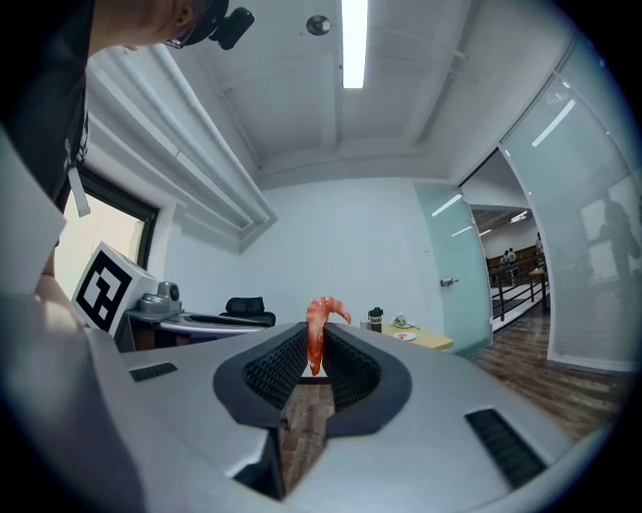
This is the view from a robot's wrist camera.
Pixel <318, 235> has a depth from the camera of 1.8 m.
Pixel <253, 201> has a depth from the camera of 1.5 m.
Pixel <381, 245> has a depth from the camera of 1.7 m.
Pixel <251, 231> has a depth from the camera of 1.9 m.
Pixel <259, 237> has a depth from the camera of 1.8 m.
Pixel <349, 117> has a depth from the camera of 1.8 m.
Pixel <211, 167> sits 0.9 m from the camera.
